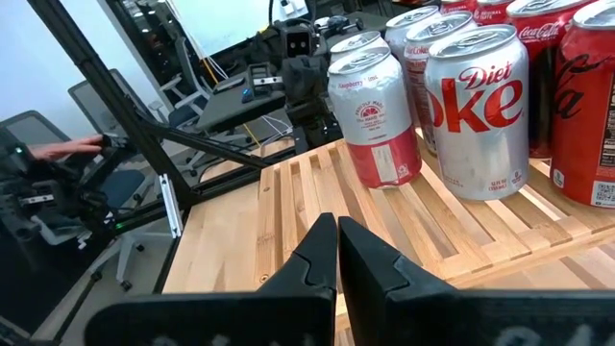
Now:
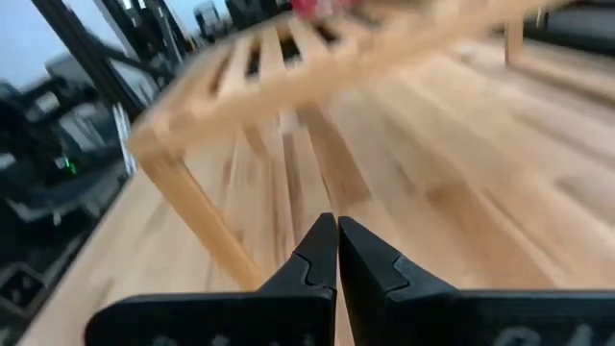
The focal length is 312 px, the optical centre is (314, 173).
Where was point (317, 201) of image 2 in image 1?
hidden
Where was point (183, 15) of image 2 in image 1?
[200, 41]
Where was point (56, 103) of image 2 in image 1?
[102, 161]
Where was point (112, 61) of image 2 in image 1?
[164, 141]
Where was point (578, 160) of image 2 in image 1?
hidden
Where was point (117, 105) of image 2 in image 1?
[163, 173]
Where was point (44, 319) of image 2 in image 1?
out of view
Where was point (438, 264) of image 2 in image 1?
out of view
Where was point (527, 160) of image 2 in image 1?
hidden
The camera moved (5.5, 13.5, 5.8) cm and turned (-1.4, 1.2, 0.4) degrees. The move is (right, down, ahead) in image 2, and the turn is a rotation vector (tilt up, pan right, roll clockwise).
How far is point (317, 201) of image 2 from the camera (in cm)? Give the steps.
Same point in image 1: hidden, so can't triangulate
Depth by eye: about 34.8 cm
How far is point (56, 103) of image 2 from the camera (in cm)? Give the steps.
Same point in image 1: (102, 161)
Lens distortion: small
Corrected for the turn = (102, 161) rotated by (1.4, -1.2, -0.4) degrees = (92, 155)
Parallax in y = 155 - 103 = 52 px
Pixels from centre = 155 - 173 = -18 px
Depth = (focal length * move down - pixels from centre * move ahead) / parallax = (312 * 13.5 - (-18) * 5.8) / 52 = (4212 - (-104.4)) / 52 = 4316.4 / 52 = 83.0 cm
